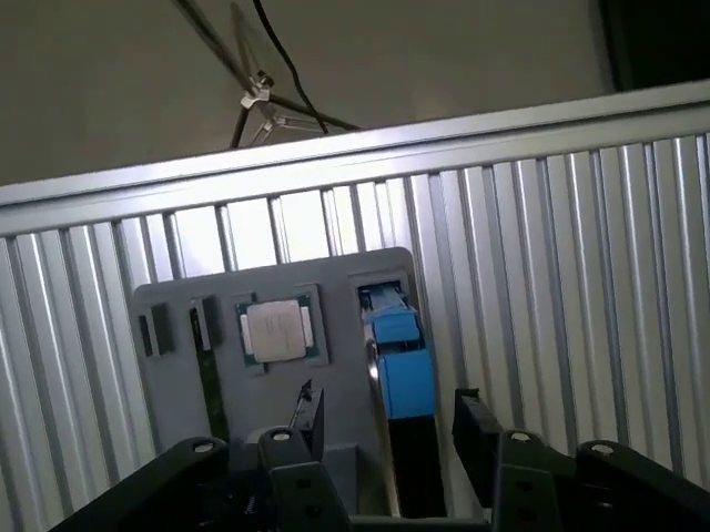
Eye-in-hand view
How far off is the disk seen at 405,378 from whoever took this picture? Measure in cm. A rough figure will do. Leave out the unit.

17

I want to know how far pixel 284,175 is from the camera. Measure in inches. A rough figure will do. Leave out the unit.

13

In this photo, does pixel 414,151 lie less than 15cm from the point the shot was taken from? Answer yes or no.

No.

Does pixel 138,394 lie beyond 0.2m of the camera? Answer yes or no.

Yes.

